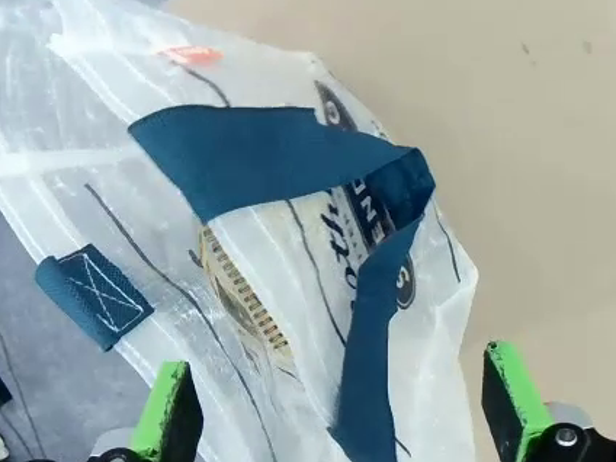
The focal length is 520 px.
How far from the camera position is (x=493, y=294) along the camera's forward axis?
17.27 inches

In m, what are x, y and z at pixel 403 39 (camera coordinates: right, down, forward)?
(0.077, -0.160, 0.412)

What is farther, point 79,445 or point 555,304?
point 79,445

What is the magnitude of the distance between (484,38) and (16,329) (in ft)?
5.175

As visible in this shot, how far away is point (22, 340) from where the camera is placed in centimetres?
147.0

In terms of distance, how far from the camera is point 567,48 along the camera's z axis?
0.393 m

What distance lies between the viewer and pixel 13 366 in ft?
4.914

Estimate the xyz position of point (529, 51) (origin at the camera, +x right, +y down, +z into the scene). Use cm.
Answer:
(18.5, -15.4, 39.9)

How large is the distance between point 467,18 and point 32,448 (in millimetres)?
1858

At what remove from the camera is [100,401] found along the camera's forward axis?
57.86 inches

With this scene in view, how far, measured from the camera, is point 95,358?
4.725 feet

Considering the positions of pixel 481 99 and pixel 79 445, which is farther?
pixel 79 445

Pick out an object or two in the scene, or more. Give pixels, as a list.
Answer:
- navy strap [270, 154]

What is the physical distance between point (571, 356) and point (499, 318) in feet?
0.280

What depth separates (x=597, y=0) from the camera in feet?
1.249

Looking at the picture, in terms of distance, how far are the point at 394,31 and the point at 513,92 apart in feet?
0.371

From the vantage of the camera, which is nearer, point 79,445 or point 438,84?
point 438,84

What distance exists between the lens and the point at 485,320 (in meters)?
0.443
